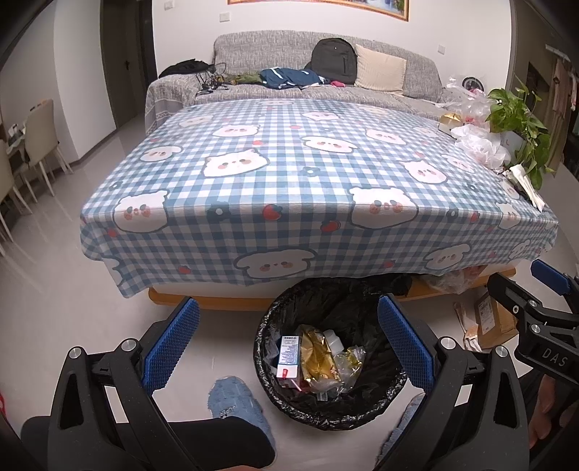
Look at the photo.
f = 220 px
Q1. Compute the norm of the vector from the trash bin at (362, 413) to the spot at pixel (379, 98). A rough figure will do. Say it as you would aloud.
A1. One hundred forty-four centimetres

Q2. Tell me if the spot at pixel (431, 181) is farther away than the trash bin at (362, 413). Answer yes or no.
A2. Yes

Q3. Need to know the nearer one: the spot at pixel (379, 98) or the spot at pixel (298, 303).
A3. The spot at pixel (298, 303)

